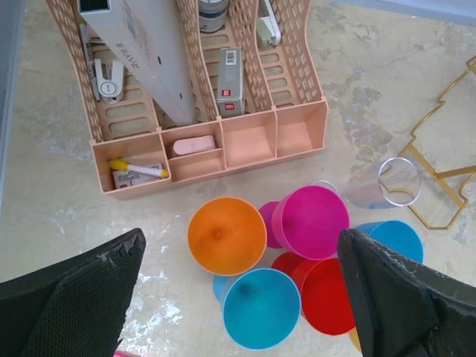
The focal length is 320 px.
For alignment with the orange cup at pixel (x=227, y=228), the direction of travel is left.
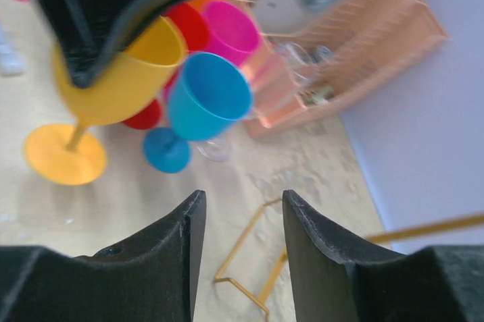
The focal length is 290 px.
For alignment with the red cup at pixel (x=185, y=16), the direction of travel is left.
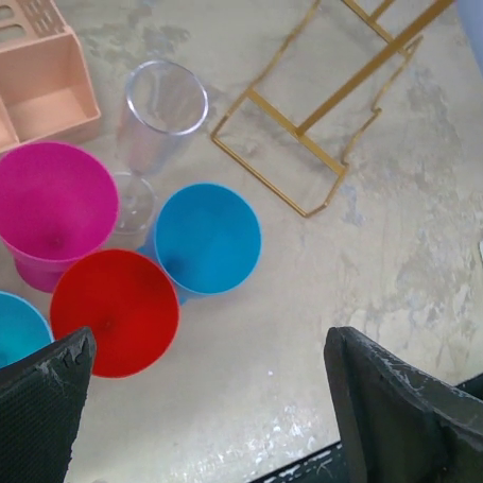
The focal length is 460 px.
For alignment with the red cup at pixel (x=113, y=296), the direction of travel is left.
